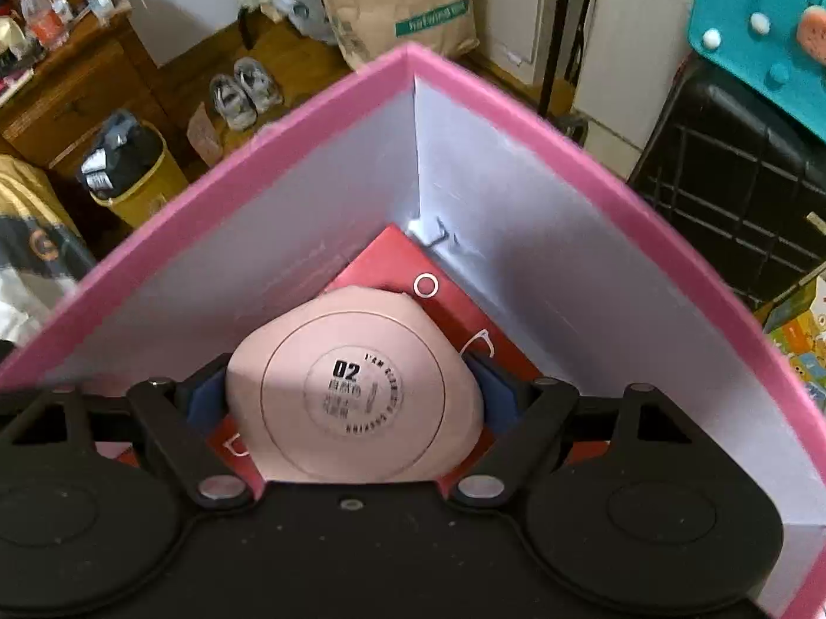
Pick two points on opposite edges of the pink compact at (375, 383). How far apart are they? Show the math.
Actual size ~ 6.9 cm
Endpoints: (225, 387), (476, 382)
Apparent size = sqrt((476 - 225)**2 + (387 - 382)**2) = 251 px
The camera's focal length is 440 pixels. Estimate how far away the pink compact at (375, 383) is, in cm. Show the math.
Depth = focal length * actual size / apparent size = 440 * 6.9 / 251 = 12.1 cm
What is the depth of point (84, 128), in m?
0.88
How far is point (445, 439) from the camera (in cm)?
10.6
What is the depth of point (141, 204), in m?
0.93
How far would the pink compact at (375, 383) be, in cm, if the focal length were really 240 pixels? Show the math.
Depth = focal length * actual size / apparent size = 240 * 6.9 / 251 = 6.6 cm
